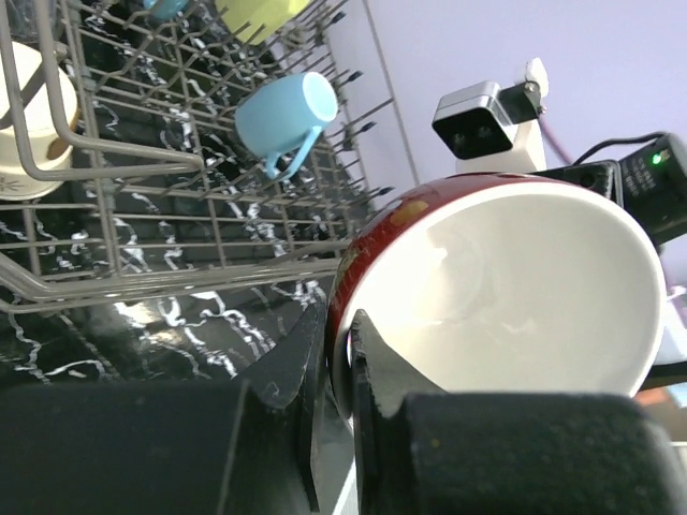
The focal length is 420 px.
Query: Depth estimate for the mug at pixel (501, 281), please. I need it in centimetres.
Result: 17.2 centimetres
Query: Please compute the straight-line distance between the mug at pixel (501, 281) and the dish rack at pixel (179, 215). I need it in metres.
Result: 0.379 metres
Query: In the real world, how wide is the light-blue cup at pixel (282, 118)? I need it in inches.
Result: 4.8 inches
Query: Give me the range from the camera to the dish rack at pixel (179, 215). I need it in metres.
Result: 0.455 metres
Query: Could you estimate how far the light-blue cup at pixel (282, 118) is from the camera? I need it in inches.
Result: 18.7 inches
